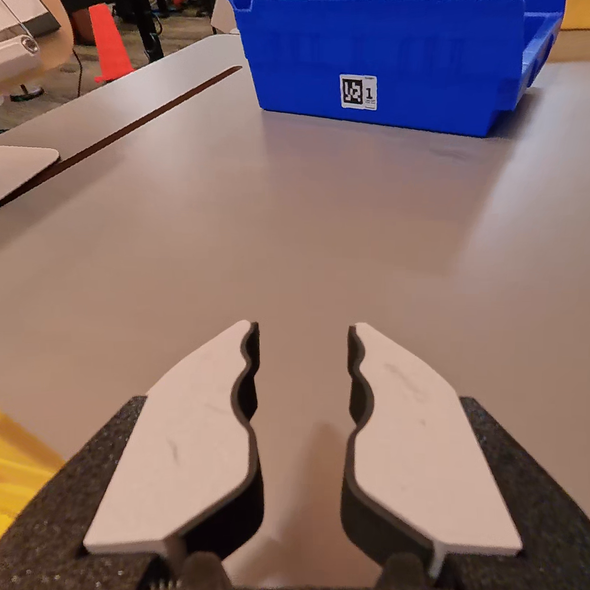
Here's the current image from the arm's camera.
Query: Depth estimate for point <448, 154>, please. No need to be exact.
Result: roughly 38 centimetres
Query: Depth estimate for point <228, 226>, please. No need to be exact.
Result: roughly 33 centimetres
Query: Depth estimate for point <31, 237>, please. No need to be exact.
Result: roughly 35 centimetres
